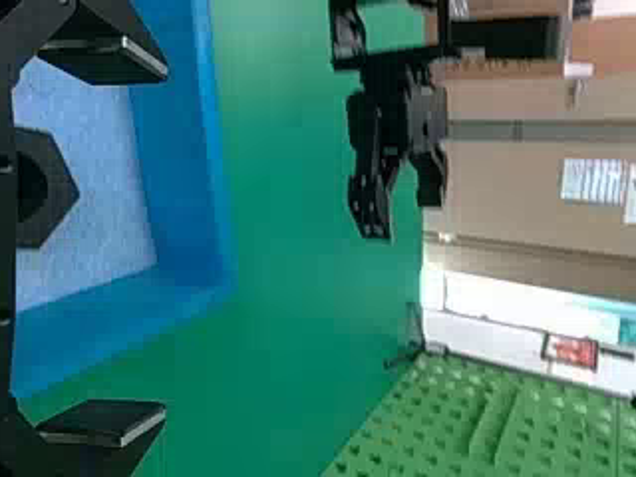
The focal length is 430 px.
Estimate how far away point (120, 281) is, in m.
0.408
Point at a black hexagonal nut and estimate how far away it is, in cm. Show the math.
Location: (46, 187)
Opposite edges: (47, 134), (47, 237)
Apparent span = 237 - 134 = 103 px
Real span ≈ 7.6 cm
Depth = focal length × real span / apparent span = 430 × 7.6 / 103 = 31.7 cm
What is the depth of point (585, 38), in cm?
234.8
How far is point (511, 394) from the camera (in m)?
1.024
